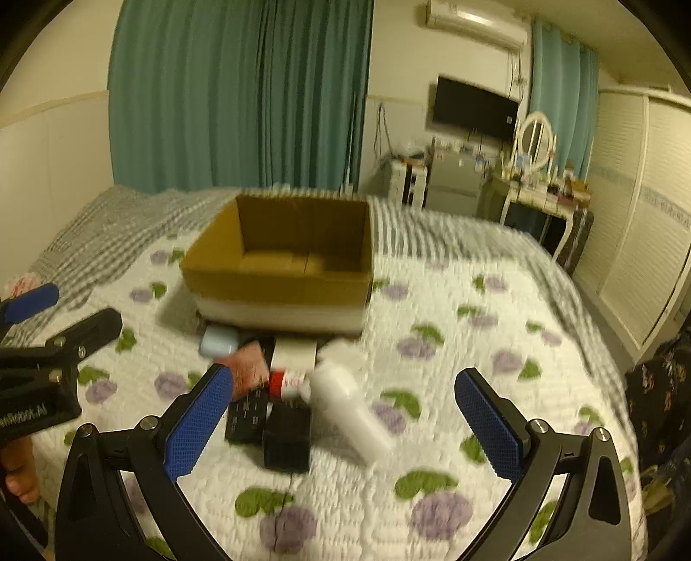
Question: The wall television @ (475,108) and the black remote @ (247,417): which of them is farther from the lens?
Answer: the wall television

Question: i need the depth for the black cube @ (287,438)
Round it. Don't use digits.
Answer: seven inches

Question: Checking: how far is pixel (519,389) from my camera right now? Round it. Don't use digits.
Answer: nine inches

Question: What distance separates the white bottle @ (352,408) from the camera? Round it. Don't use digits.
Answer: eight inches

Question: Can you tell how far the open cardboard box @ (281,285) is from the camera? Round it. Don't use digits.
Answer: eleven inches

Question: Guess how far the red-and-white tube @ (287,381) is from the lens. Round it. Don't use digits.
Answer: ten inches

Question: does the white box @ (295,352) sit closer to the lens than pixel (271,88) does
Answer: yes

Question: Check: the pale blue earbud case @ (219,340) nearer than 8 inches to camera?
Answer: no

